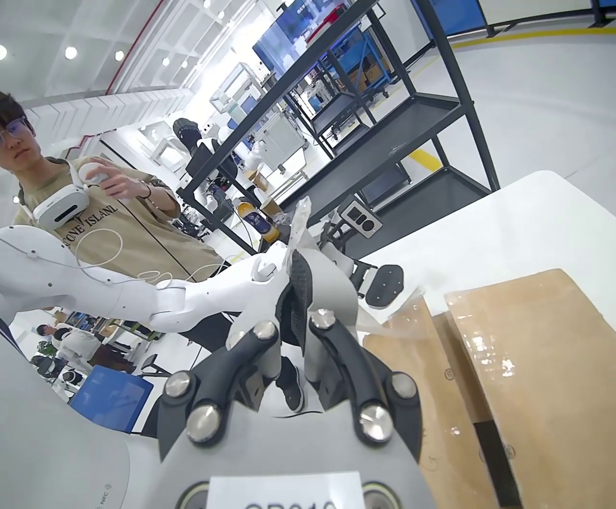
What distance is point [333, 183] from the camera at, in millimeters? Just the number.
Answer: 786
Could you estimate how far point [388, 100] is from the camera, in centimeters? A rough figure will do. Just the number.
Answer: 248
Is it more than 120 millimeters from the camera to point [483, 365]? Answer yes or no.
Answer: yes
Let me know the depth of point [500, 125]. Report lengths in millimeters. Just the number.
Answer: 1255
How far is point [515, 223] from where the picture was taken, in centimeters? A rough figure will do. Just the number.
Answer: 43
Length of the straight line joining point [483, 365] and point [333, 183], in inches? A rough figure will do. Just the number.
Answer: 27
